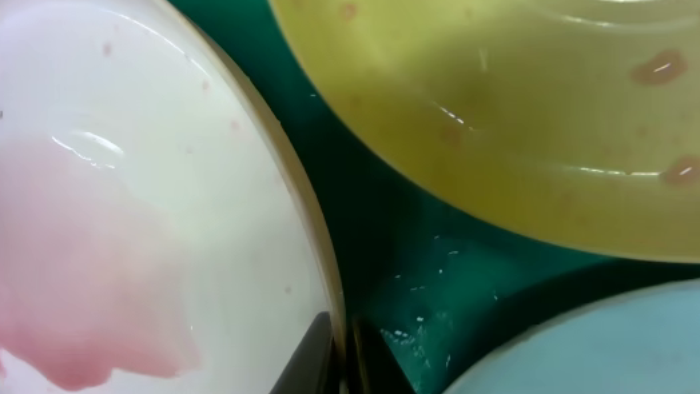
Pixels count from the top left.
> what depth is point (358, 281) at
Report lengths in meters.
About 0.141 meters
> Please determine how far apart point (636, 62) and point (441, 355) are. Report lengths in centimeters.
About 9.7 centimeters
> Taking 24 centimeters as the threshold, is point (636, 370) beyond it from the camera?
No
